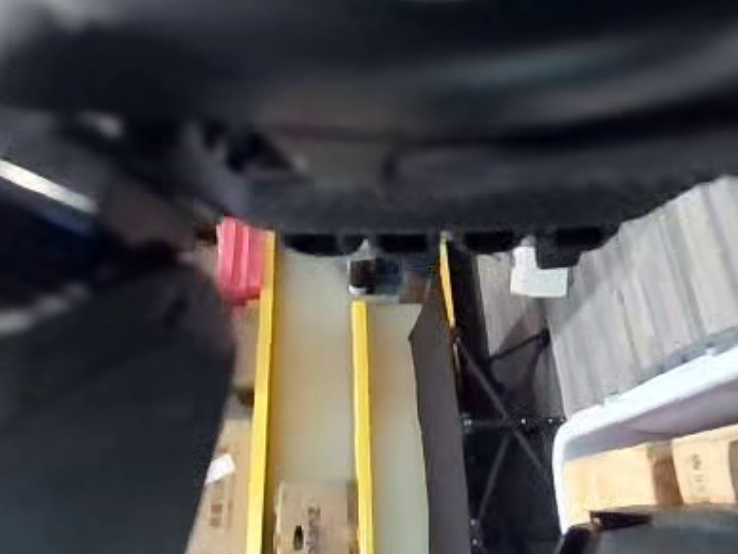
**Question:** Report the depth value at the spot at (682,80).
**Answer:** The z-distance from the camera to the spot at (682,80) is 0.052 metres.

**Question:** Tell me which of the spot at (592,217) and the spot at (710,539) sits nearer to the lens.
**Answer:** Between the spot at (592,217) and the spot at (710,539), the one more in the foreground is the spot at (592,217).

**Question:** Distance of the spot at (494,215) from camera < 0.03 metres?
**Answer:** No

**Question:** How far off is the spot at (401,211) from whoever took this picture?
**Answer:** Relative to the camera, the spot at (401,211) sits at a depth of 0.067 metres.

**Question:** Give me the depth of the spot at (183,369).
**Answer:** From where the picture was taken, the spot at (183,369) is about 0.064 metres away.

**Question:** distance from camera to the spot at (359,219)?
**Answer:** Looking through the camera, the spot at (359,219) is about 0.068 metres away.

